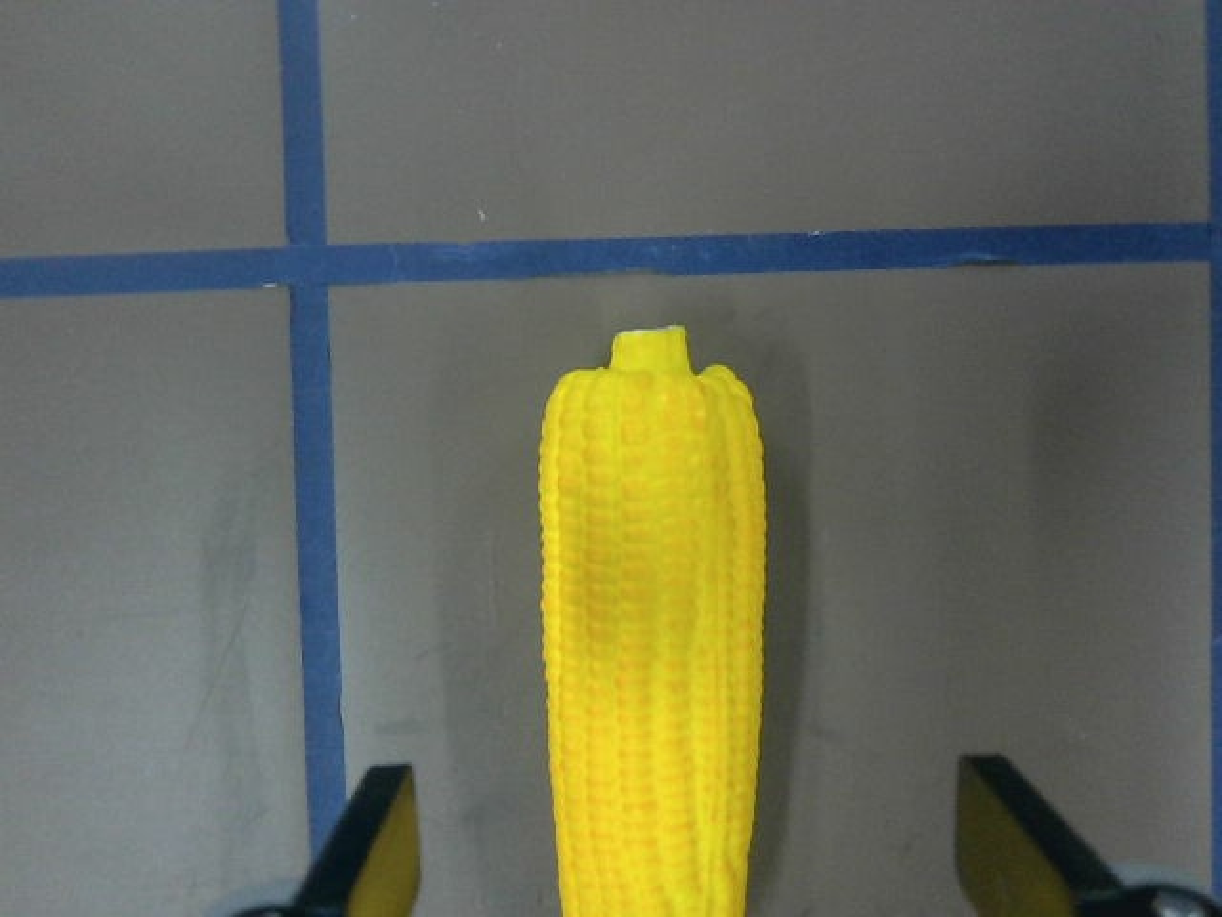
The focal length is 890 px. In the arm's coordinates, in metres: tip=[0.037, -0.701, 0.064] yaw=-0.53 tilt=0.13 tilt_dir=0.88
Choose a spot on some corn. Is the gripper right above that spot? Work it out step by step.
Corn: at (652, 457)
Going straight down, the gripper lands at: (670, 738)
Offset right in the image ≈ -0.003 m
Offset up in the image ≈ 0.060 m
Image right, in the arm's axes = (cos(yaw), sin(yaw)) = (cos(-0.53), sin(-0.53)) = (0.863, -0.506)
Image up, in the arm's axes = (-sin(yaw), cos(yaw)) = (0.506, 0.863)
Move = offset right · image right + offset up · image up = -0.003 · (0.863, -0.506) + 0.060 · (0.506, 0.863) = (0.028, 0.053) m
Target = tip + move = (0.037, -0.701) + (0.028, 0.053) = (0.065, -0.648) m
Length of the move = √(0.028² + 0.053²) = 0.060 m
Lined up (within 0.02 m)? 0.060 ≥ 0.02, so no
